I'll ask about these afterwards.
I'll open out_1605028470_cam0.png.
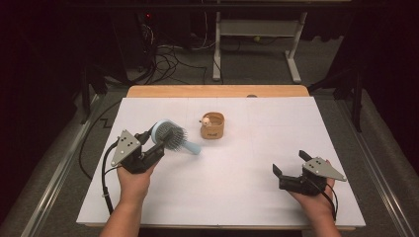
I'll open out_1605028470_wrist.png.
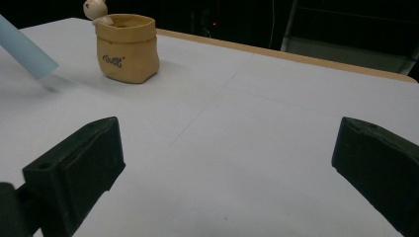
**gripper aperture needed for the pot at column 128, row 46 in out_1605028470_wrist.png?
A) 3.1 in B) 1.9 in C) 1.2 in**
A

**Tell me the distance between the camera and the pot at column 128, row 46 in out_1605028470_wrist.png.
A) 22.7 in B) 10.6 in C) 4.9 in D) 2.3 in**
B

